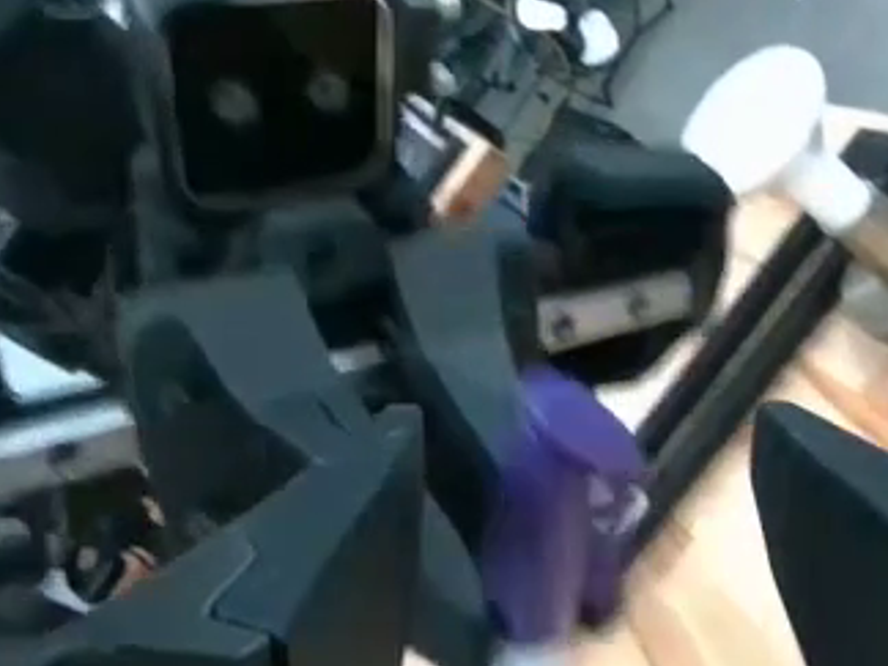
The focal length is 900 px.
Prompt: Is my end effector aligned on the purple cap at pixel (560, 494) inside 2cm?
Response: Yes

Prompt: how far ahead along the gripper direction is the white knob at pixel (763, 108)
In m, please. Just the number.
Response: 0.38

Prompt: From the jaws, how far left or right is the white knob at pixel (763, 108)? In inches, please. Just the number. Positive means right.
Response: 5

